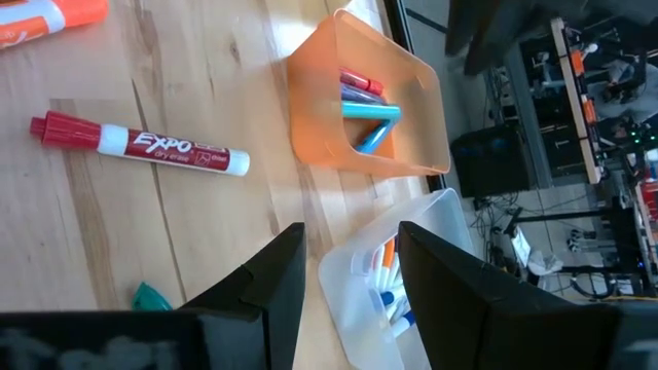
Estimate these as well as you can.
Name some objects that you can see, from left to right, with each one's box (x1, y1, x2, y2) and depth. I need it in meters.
red dry erase marker: [30, 111, 250, 176]; 0.165 m
green plastic object: [132, 282, 173, 311]; 0.189 m
orange plastic bin: [287, 10, 450, 177]; 0.417 m
clear plastic bin: [319, 189, 474, 370]; 0.277 m
red dry erase marker: [339, 68, 383, 96]; 0.347 m
purple marker: [340, 82, 386, 105]; 0.344 m
blue marker: [342, 102, 402, 121]; 0.336 m
blue marker: [356, 120, 397, 154]; 0.361 m
orange marker: [377, 238, 395, 291]; 0.359 m
blue marker: [380, 286, 406, 305]; 0.327 m
blue marker: [392, 311, 415, 338]; 0.343 m

